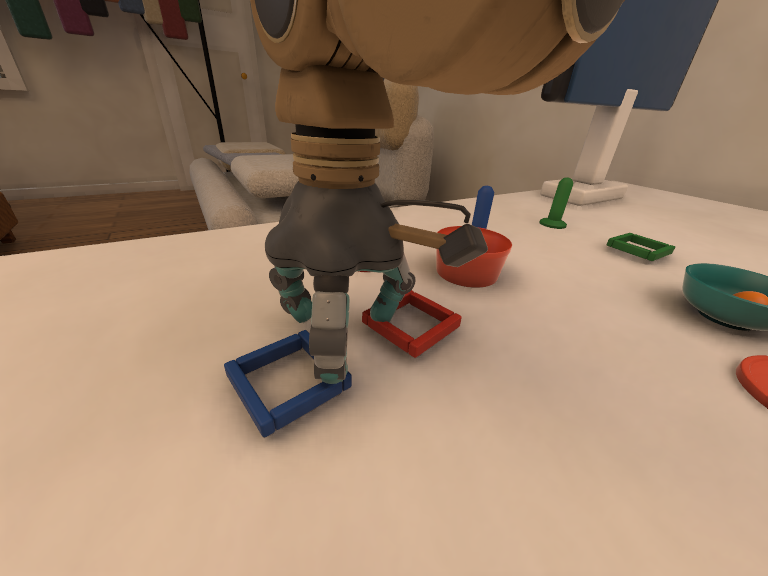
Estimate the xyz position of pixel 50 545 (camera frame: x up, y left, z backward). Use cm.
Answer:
(-13.0, 16.9, -16.1)

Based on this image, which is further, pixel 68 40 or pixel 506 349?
pixel 68 40

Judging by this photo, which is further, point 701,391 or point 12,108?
point 12,108

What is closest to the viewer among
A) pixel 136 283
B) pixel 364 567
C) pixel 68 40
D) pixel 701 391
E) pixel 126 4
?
pixel 364 567

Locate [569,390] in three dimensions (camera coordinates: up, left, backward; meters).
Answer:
(-0.086, -0.156, -0.268)

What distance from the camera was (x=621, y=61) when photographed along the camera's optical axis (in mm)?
679

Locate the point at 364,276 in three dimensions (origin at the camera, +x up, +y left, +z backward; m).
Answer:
(0.015, 0.026, -0.425)

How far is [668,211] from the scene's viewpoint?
0.804 meters

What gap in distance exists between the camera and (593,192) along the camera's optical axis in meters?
0.801

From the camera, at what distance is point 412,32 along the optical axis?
105 mm

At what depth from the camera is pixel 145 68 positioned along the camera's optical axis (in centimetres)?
301.6

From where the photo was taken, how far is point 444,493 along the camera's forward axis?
19.2cm

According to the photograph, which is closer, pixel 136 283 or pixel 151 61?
pixel 136 283

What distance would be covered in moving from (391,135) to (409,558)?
1659mm

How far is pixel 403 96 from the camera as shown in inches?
58.08

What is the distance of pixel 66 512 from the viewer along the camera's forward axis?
174 mm

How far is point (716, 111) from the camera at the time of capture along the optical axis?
3.200 feet

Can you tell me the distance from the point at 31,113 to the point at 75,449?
4.200 m

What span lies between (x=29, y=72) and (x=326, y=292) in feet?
13.946

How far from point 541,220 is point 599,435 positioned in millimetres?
524

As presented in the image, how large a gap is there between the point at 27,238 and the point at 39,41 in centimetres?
178.0

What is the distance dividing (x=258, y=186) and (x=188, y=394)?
4.463 ft

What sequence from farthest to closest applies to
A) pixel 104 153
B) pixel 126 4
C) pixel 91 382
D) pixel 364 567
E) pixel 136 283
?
pixel 104 153, pixel 126 4, pixel 136 283, pixel 91 382, pixel 364 567
